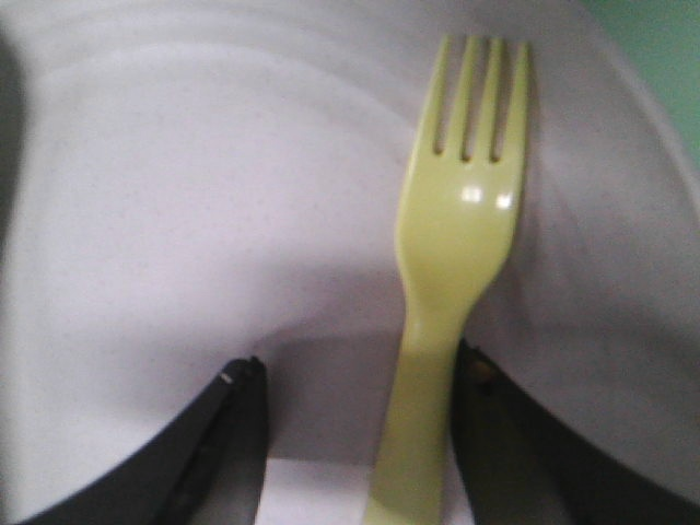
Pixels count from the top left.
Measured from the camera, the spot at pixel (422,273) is 0.113 m away.
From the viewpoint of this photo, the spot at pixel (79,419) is 0.133 m away.
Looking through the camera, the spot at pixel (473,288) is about 0.112 m away.
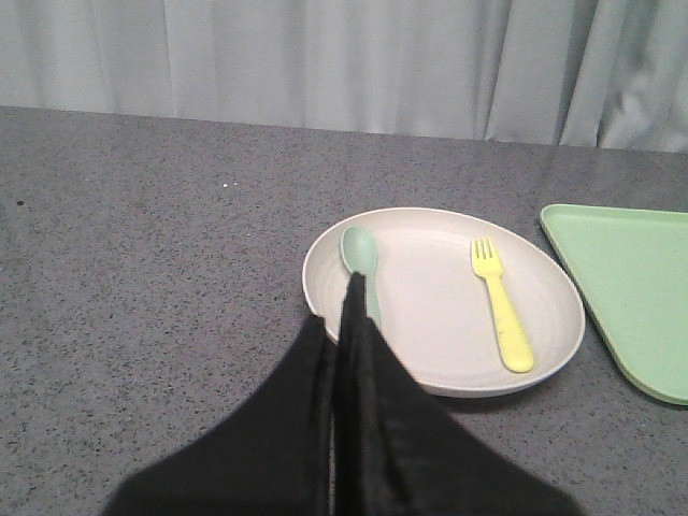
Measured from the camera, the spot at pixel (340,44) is 0.687 m away.
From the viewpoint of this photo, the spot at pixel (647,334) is 0.435 m away.
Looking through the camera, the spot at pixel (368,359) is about 0.098 m away.
